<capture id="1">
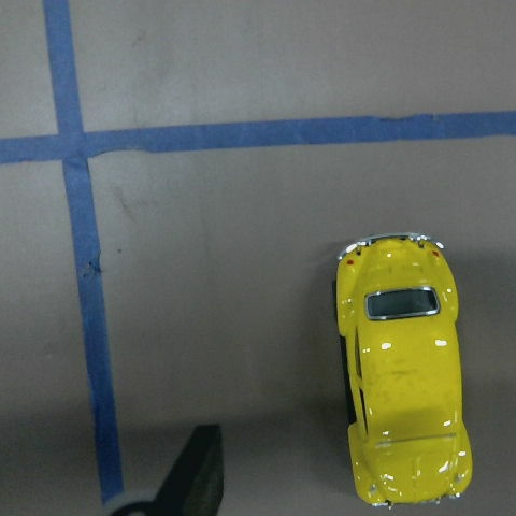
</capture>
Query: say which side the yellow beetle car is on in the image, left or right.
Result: right
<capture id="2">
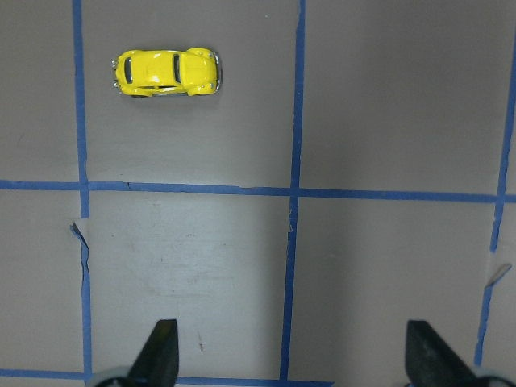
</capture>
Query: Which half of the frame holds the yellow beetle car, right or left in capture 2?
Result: left
